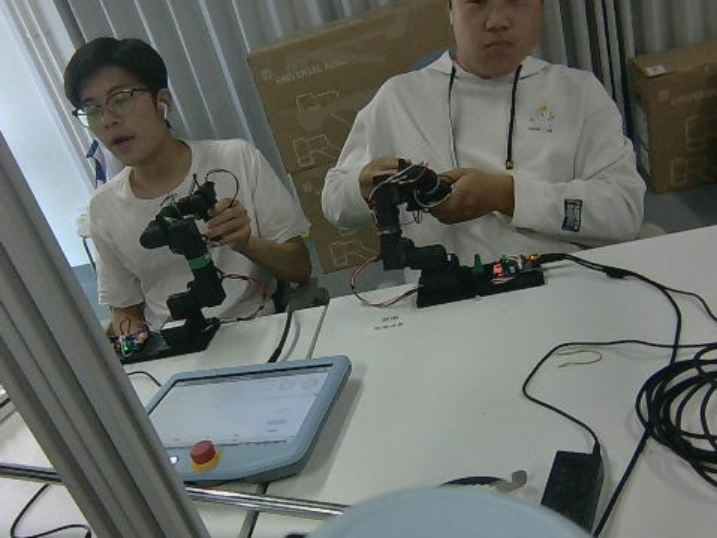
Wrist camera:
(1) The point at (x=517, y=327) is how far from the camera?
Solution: About 95.5 centimetres
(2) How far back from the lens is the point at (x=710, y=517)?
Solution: About 60.0 centimetres
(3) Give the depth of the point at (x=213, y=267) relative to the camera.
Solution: About 117.5 centimetres
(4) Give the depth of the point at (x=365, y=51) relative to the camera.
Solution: About 274.4 centimetres
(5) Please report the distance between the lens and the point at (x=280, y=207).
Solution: About 150.5 centimetres
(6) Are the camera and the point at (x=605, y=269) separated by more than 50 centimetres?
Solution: Yes
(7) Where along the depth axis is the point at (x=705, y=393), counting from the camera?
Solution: About 73.0 centimetres
